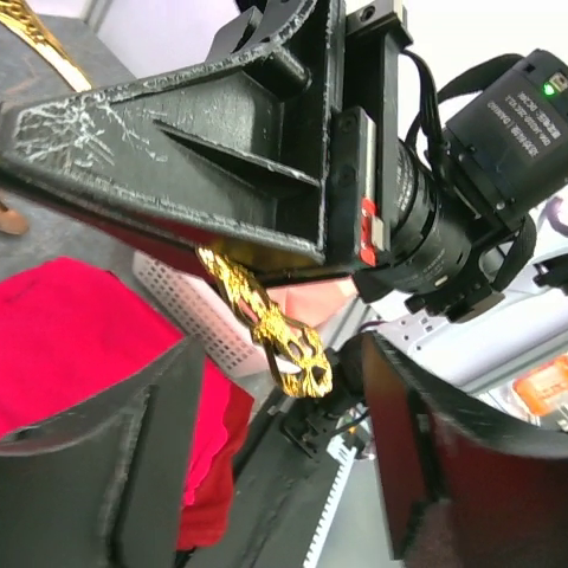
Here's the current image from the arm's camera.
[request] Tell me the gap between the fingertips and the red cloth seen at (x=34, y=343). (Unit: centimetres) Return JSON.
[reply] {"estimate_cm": 35.3}
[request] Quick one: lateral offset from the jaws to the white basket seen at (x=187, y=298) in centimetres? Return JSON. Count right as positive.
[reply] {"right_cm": -11.2}
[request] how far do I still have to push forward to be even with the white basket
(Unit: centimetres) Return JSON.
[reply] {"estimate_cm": 24.8}
